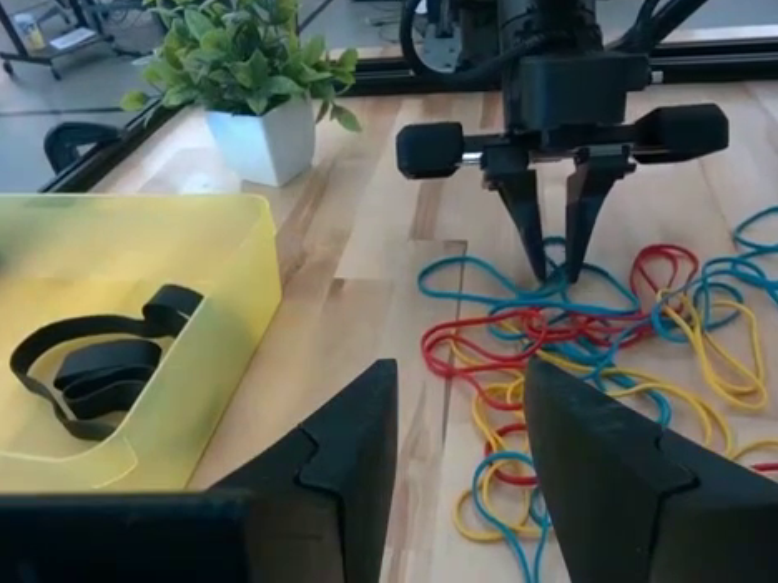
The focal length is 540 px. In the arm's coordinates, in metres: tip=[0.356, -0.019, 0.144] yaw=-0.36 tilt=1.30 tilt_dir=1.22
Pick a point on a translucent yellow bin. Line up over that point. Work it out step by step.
Translucent yellow bin: pixel (0, 264)
Spot straight below the gripper: below the picture
Gap right in the picture ≈ -0.322 m
Gap up in the picture ≈ 0.251 m
Picture right, in the arm's axes = (cos(yaw), sin(yaw)) = (cos(-0.36), sin(-0.36)) = (0.936, -0.352)
Picture up, in the arm's axes = (-sin(yaw), cos(yaw)) = (0.352, 0.936)
Move = gap right * picture right + gap up * picture up = -0.322 * (0.936, -0.352) + 0.251 * (0.352, 0.936) = (-0.213, 0.348) m
Goal = tip + move = (0.356, -0.019) + (-0.213, 0.348) = (0.143, 0.329) m
Distance to move = sqrt((-0.213)^2 + 0.348^2) = 0.408 m
Lined up already (within 0.02 m)? 0.408 >= 0.02, so no
